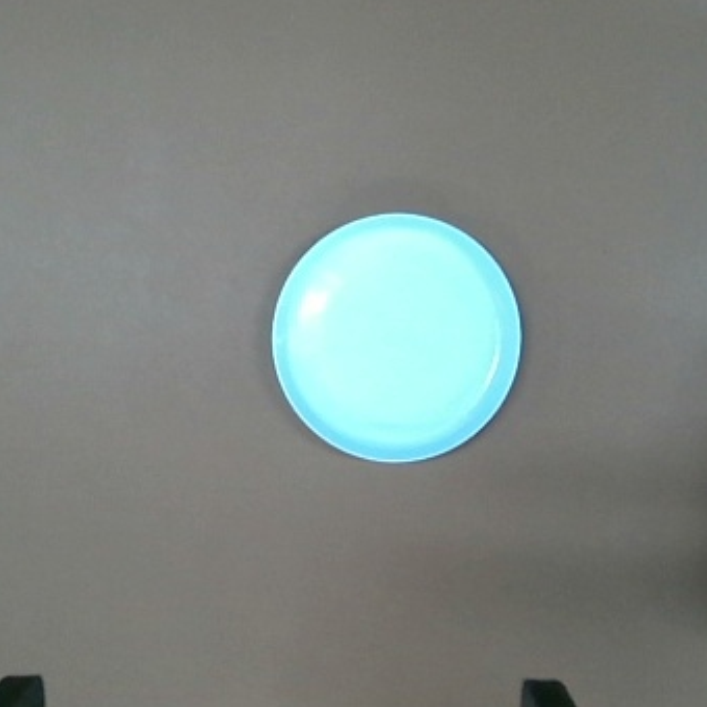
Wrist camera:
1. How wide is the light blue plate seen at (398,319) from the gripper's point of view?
18.5 centimeters
